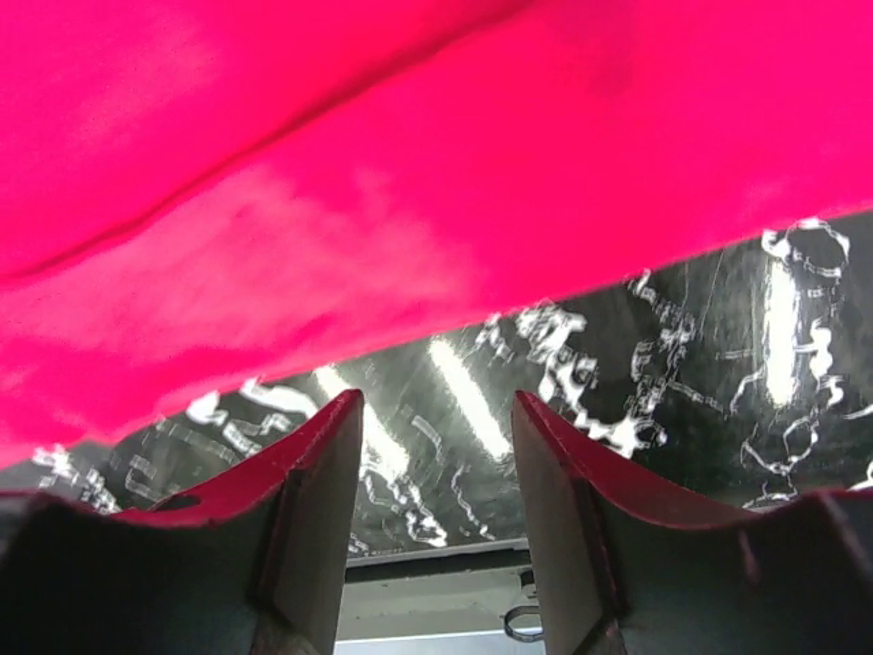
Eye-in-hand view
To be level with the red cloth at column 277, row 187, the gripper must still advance 2.8 inches.
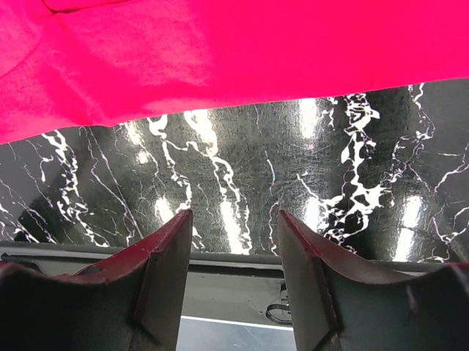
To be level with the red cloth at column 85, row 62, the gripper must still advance 5.7 inches.
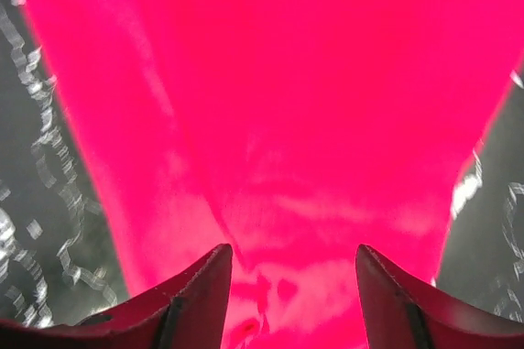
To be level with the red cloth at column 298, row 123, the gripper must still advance 2.6 inches.
